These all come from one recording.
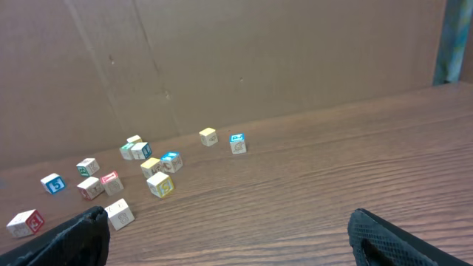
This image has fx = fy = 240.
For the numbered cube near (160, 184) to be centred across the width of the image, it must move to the right.
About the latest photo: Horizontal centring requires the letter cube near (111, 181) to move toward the right.
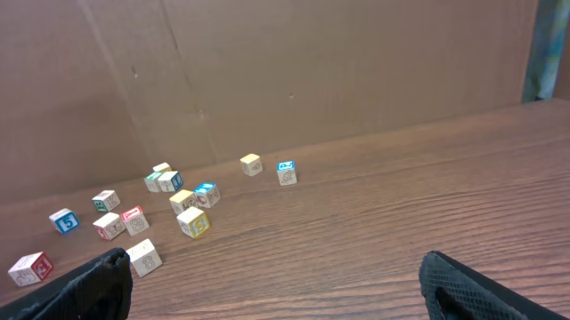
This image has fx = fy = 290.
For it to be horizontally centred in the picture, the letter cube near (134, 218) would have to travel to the right.
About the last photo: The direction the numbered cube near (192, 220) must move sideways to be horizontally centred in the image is right.
